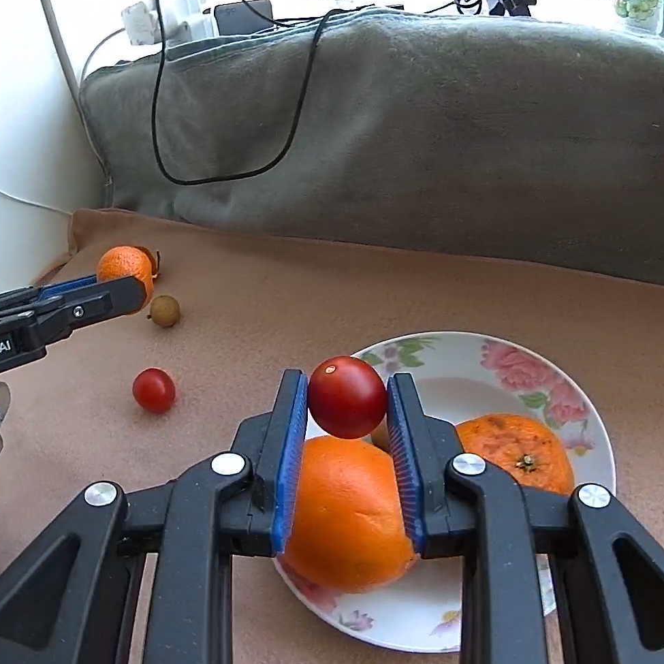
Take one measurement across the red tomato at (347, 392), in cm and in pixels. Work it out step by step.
Physical span ≈ 2.5 cm
Opposite edges: (347, 356), (347, 438)
Span in pixels = 438 − 356 = 82 px
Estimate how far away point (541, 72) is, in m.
0.21
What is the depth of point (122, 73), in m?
0.38
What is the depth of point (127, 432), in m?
0.26
